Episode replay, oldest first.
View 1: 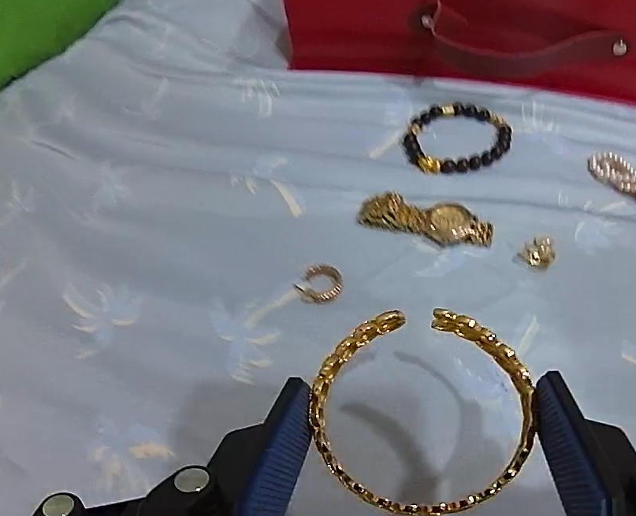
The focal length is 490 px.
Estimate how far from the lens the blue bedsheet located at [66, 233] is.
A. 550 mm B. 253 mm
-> B
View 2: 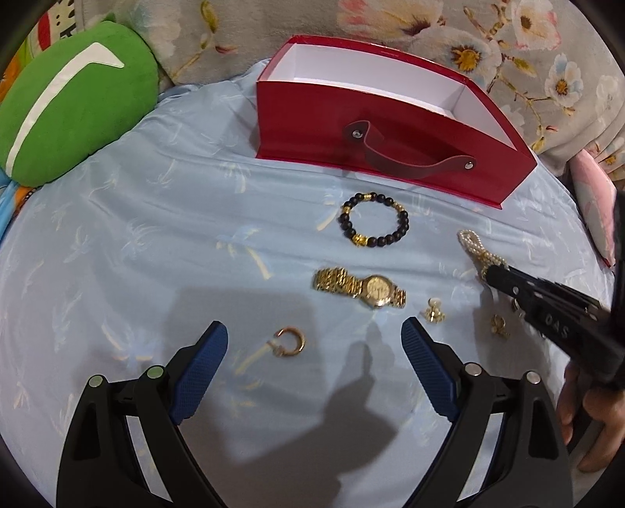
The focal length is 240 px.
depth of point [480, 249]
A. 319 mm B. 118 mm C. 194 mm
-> C
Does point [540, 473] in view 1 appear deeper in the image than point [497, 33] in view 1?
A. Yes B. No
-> B
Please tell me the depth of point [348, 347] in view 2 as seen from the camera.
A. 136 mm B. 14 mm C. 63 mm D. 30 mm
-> A
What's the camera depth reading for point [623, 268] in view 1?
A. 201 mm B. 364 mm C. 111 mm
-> A
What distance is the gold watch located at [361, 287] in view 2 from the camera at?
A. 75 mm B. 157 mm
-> B
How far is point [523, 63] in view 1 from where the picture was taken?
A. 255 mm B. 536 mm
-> A
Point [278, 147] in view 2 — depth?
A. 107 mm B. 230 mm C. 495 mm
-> B
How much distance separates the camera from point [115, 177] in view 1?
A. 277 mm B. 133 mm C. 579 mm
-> A
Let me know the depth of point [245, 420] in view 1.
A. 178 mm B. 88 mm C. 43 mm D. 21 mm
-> A
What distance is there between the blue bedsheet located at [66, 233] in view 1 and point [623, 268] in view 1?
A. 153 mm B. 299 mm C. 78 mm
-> B
